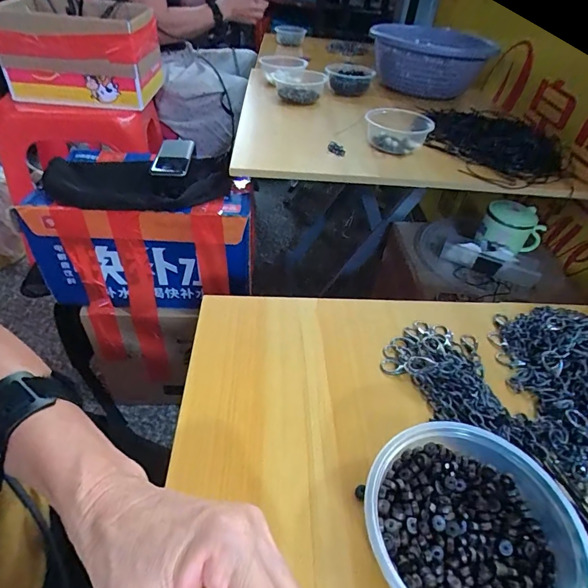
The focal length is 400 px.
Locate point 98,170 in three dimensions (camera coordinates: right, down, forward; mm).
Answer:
(-325, -206, 662)

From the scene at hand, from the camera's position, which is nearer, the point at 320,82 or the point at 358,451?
the point at 358,451

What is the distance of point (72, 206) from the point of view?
55.5 centimetres

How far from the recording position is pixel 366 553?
23.6 cm

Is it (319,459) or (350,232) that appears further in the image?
(350,232)

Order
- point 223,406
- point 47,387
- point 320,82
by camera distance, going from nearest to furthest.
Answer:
point 47,387 → point 223,406 → point 320,82

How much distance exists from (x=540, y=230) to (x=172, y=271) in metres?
0.615

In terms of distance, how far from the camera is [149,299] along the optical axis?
677mm

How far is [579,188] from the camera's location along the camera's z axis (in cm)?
63.3

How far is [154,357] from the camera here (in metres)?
0.779

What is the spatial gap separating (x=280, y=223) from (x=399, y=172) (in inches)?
33.33

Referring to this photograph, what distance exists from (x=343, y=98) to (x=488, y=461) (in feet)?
2.568

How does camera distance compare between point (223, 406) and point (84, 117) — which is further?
point (84, 117)

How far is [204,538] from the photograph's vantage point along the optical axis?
0.174 metres

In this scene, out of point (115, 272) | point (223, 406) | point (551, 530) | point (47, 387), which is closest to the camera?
point (551, 530)

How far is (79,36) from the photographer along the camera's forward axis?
2.592ft

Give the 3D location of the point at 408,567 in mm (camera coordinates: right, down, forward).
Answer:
(59, 141, 204)

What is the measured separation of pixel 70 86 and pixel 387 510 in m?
1.014

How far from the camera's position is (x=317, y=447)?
11.13 inches

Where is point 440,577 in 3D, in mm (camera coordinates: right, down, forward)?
(76, 147, 207)

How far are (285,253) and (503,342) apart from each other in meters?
0.941

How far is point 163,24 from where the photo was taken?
1.019m

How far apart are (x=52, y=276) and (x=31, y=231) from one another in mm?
86
